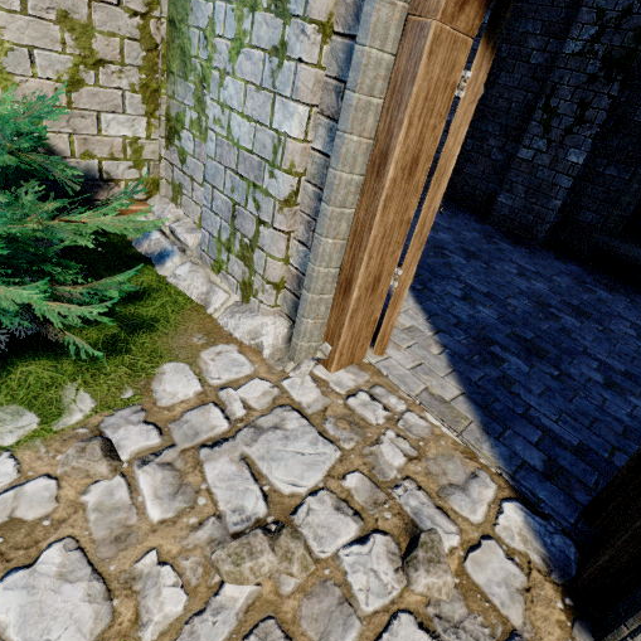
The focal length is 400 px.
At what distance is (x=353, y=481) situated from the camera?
2.12 m

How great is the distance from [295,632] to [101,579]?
0.79 m

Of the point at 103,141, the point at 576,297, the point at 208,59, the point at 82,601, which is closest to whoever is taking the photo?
the point at 82,601

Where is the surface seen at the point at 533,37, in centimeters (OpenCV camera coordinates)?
(334, -444, 589)

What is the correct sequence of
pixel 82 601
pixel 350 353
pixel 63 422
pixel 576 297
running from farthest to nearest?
pixel 576 297 > pixel 350 353 > pixel 63 422 > pixel 82 601

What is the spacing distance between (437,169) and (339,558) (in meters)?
2.05

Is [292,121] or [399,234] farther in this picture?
[399,234]

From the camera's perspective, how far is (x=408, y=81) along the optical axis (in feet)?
5.96

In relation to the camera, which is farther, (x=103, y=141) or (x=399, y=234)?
(x=103, y=141)

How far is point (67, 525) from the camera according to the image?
1844 mm

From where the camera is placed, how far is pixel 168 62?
11.2 ft

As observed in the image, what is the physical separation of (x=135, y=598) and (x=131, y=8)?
3.85 metres

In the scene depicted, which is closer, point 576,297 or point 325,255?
point 325,255

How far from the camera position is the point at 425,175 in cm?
223

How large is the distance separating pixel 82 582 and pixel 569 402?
318 centimetres

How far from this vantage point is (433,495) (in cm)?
213

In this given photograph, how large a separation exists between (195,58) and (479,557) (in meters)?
3.77

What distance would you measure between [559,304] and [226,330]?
3885mm

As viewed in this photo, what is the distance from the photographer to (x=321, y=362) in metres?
2.82

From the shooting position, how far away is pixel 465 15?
5.69 ft

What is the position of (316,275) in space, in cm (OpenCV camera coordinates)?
(-1, -27, 234)

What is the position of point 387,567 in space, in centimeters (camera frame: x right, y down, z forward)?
(30, 108, 180)

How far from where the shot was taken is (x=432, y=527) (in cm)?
199
